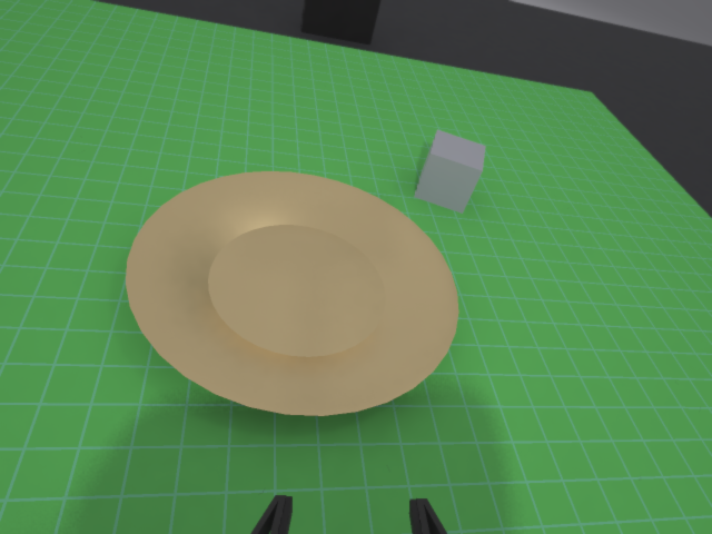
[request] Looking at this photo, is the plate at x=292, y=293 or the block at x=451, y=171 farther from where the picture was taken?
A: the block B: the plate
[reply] A
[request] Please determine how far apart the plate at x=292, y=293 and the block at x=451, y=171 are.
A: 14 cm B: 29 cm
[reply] A
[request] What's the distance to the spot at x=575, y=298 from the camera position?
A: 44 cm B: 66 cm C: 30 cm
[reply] C
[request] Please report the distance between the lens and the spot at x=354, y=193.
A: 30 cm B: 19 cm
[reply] A
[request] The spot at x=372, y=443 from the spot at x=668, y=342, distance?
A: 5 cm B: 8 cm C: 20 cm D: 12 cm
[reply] C
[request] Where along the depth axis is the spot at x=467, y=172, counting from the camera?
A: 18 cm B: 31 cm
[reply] B
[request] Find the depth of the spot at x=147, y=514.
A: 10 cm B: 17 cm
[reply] B
